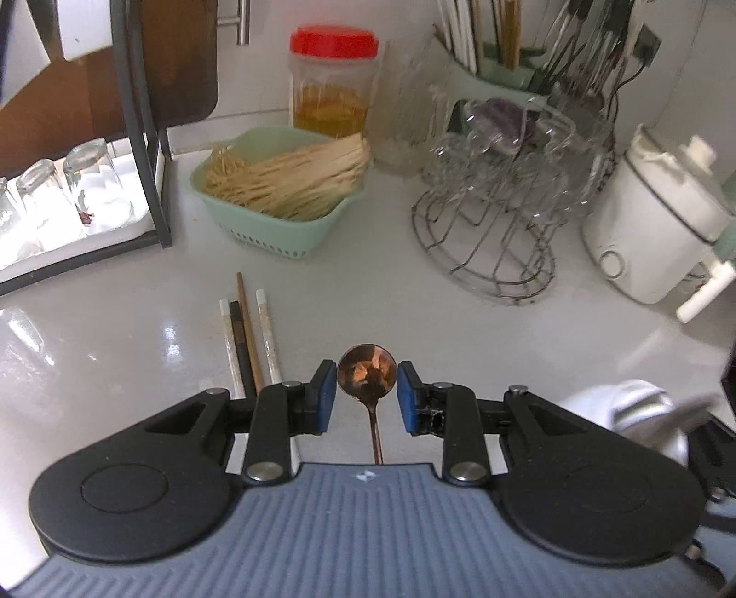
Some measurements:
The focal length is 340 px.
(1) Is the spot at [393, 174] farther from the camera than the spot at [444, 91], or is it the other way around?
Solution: Of the spot at [393, 174] and the spot at [444, 91], the camera is farther from the spot at [393, 174].
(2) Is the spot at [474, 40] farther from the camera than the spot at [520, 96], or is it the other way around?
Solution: Of the spot at [474, 40] and the spot at [520, 96], the camera is farther from the spot at [520, 96].
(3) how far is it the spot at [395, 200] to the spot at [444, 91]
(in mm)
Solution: The real-world distance between the spot at [395, 200] and the spot at [444, 91] is approximately 142 mm.
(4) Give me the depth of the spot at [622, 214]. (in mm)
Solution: In this image, the depth of the spot at [622, 214] is roughly 317 mm.
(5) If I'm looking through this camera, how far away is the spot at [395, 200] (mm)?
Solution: From the lens, the spot at [395, 200] is about 372 mm away.
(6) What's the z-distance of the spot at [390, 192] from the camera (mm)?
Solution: The range from the camera to the spot at [390, 192] is 380 mm.
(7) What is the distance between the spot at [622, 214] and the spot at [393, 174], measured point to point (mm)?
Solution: The actual distance between the spot at [622, 214] and the spot at [393, 174] is close to 286 mm.
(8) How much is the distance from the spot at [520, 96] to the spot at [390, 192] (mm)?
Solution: A straight line from the spot at [520, 96] to the spot at [390, 192] would be 207 mm long.
